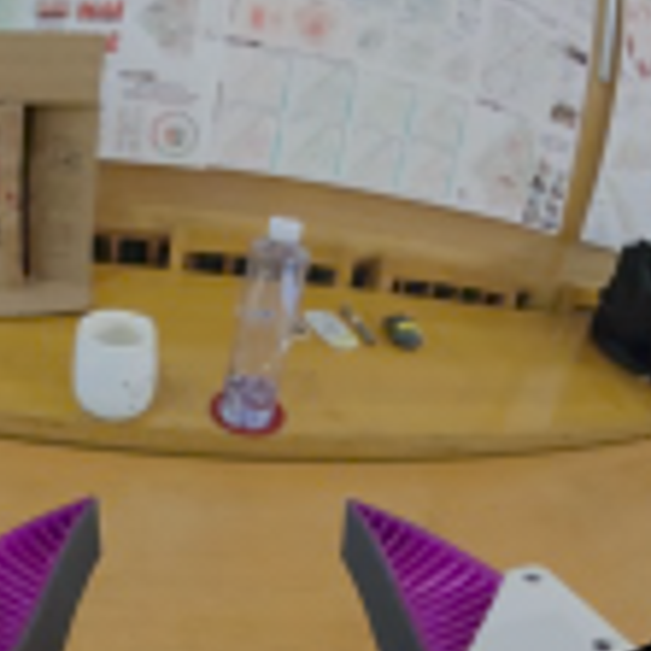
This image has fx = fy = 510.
From this vantage point, how far off is the surface at column 519, row 137? Answer in a sentence.
The camera is 101.3 cm from the surface at column 519, row 137.

If I drew a straight line from the surface at column 519, row 102 to the surface at column 431, row 343, how long would it be? Answer in a sentence.
My estimate is 55.9 cm.

What's the depth of the surface at column 495, row 284 in this frame? Tell me briefly.
Approximately 116.9 cm.

How much extra depth does the surface at column 431, row 343 have over the surface at column 372, row 489? Tell me briefly.
Around 29.3 cm deeper.

